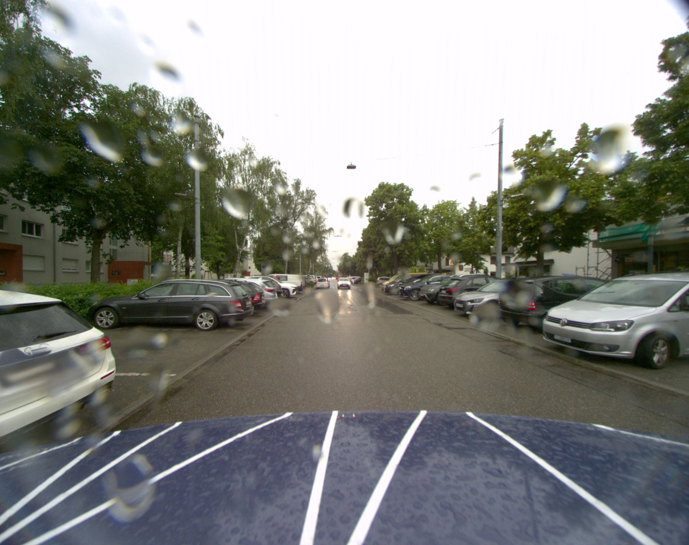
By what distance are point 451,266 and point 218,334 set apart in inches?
2077

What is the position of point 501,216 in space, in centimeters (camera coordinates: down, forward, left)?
(-333, 1613, -934)

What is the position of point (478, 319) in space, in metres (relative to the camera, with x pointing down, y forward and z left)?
(1.88, 10.47, -5.27)

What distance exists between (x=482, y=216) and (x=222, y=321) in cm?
2014

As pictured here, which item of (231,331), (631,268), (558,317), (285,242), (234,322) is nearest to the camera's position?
(558,317)

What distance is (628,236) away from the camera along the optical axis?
60.9 feet

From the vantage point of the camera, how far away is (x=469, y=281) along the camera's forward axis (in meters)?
12.4

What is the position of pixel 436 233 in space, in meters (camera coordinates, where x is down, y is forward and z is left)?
(-4.97, 33.97, -11.63)

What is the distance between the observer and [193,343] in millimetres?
6450

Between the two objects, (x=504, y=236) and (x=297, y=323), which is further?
(x=504, y=236)

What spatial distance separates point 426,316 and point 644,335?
719 cm

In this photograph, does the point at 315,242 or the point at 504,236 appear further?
the point at 315,242

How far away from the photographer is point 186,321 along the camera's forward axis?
7224 millimetres

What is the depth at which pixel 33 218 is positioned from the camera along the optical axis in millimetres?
19814

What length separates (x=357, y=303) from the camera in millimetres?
16293

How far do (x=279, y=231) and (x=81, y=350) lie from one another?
3349 cm

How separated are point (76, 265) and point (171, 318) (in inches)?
1076

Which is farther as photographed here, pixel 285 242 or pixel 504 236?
pixel 285 242

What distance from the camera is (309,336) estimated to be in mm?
7445

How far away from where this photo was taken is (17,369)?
6.69ft

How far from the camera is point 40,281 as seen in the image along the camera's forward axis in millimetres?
20206

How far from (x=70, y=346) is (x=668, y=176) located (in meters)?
16.6

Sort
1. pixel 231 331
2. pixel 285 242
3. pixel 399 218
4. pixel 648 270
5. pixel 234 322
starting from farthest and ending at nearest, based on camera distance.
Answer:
pixel 285 242 → pixel 399 218 → pixel 648 270 → pixel 231 331 → pixel 234 322
